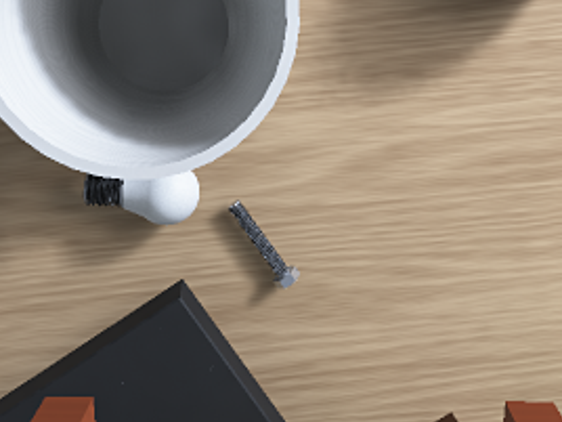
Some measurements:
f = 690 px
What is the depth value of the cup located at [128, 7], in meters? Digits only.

0.251

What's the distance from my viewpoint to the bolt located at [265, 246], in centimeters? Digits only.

27.5

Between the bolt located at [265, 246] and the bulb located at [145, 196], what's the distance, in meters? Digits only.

0.053

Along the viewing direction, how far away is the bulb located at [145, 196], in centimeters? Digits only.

25.0

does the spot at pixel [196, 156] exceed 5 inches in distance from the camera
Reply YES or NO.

YES

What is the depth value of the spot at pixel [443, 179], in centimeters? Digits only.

28.2

